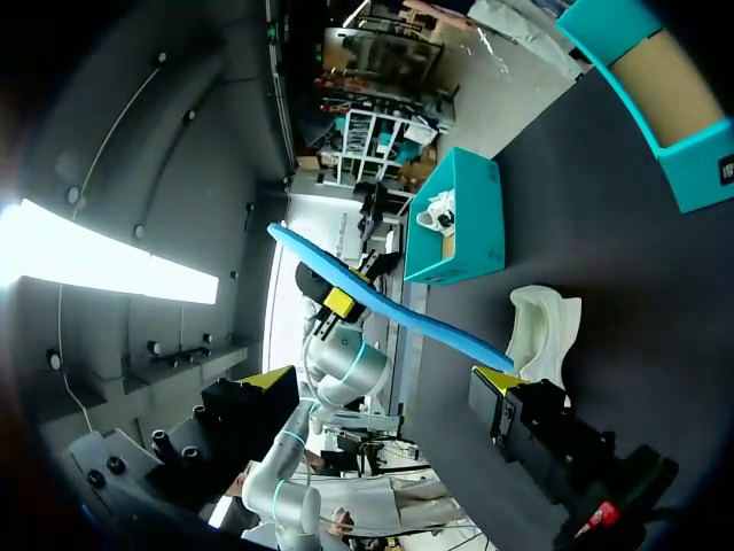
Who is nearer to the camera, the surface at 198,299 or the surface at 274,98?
The surface at 198,299
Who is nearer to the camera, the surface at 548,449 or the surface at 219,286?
The surface at 548,449
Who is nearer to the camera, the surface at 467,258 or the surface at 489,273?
The surface at 467,258
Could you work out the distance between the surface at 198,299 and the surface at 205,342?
2.07 m
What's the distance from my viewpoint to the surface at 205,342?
3.16 m
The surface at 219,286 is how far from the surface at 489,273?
4.50 m
